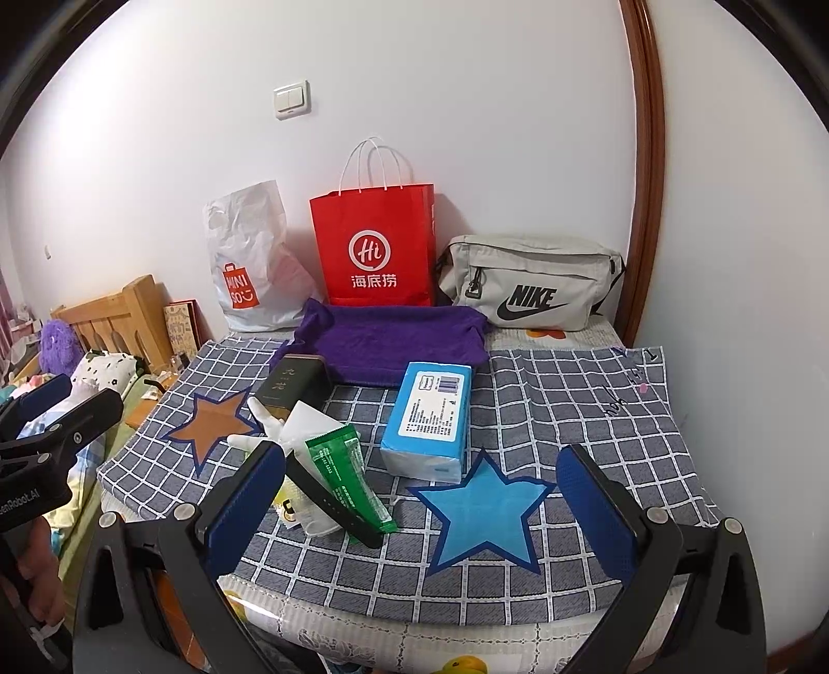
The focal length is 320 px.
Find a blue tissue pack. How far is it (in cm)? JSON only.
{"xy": [424, 438], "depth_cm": 34.2}
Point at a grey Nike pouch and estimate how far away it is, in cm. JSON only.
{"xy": [528, 281], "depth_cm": 57.6}
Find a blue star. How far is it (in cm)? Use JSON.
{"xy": [485, 513], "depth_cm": 31.2}
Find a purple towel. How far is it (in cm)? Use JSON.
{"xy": [367, 345], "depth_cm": 60.0}
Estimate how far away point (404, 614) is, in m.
0.223
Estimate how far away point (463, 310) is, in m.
0.621
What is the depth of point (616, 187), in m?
0.561
